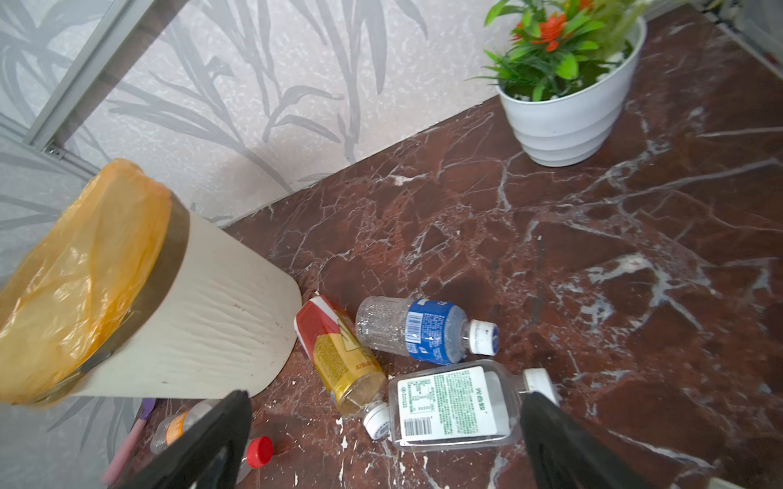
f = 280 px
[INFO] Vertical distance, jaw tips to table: 242 millimeters
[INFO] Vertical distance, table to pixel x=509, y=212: 0 millimeters
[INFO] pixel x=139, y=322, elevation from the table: 221 millimeters
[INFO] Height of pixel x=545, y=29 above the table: 163 millimeters
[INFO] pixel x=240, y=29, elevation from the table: 281 millimeters
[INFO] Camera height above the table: 333 millimeters
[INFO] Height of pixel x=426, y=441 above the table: 40 millimeters
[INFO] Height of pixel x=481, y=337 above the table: 48 millimeters
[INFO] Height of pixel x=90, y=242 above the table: 288 millimeters
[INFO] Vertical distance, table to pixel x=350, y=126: 59 millimeters
